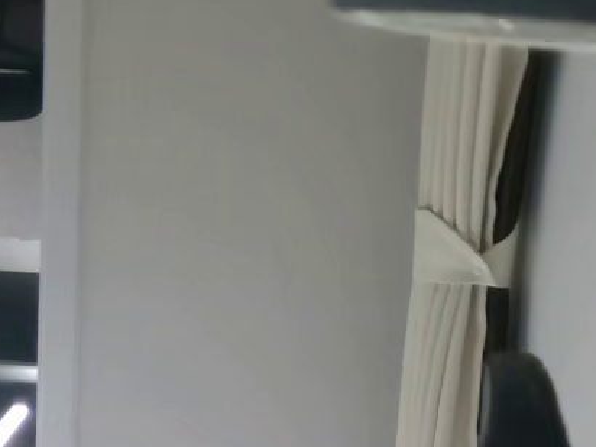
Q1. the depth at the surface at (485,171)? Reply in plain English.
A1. That's 1.20 m.

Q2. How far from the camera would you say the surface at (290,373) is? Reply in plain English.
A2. Estimated at 1.58 m.

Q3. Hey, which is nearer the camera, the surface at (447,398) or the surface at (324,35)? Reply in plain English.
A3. The surface at (447,398), it seems.

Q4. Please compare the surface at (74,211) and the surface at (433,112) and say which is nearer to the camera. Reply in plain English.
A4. the surface at (433,112)

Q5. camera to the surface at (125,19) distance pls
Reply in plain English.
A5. Looks like 1.47 m.

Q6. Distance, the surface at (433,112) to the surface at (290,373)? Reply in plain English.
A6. 0.56 m

